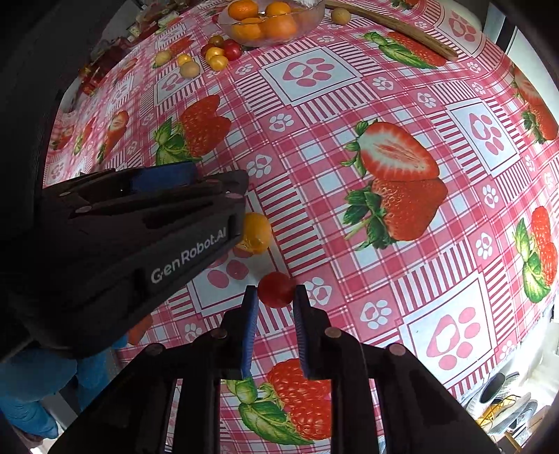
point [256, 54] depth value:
17 centimetres
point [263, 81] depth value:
16 centimetres
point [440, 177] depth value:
11 centimetres
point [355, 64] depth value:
14 centimetres
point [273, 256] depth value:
14 centimetres
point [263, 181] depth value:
15 centimetres
